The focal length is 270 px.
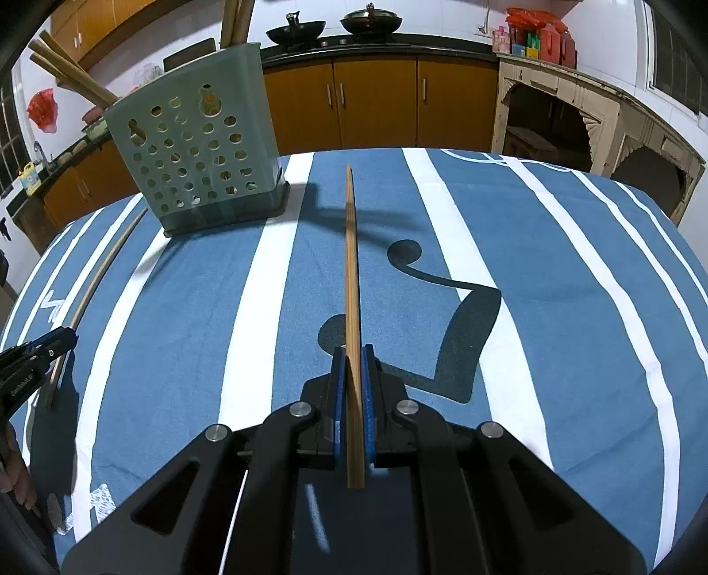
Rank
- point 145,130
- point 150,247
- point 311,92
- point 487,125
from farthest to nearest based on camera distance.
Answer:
1. point 487,125
2. point 311,92
3. point 150,247
4. point 145,130

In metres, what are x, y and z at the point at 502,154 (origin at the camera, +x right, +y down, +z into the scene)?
(0.747, -0.669, 1.105)

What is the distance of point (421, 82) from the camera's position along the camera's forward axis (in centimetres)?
96.8

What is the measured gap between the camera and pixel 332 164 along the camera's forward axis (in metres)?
0.28

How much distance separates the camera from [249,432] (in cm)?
6.9

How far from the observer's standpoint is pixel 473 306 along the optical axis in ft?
0.48

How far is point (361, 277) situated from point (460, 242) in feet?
0.26

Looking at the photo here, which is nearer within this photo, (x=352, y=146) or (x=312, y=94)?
(x=312, y=94)

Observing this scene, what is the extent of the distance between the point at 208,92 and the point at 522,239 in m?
0.25

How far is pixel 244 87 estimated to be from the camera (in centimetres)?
13.2

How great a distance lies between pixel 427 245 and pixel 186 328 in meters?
0.17

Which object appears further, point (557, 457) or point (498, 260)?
point (498, 260)

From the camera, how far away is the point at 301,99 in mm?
1038

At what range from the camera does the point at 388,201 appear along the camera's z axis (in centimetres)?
22.0

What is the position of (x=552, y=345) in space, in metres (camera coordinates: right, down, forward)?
(0.114, 0.034, 0.124)

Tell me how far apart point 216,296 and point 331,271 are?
7.9 centimetres

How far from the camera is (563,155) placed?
0.75 m

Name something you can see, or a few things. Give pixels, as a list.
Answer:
- carved wooden cabinet (575, 120)
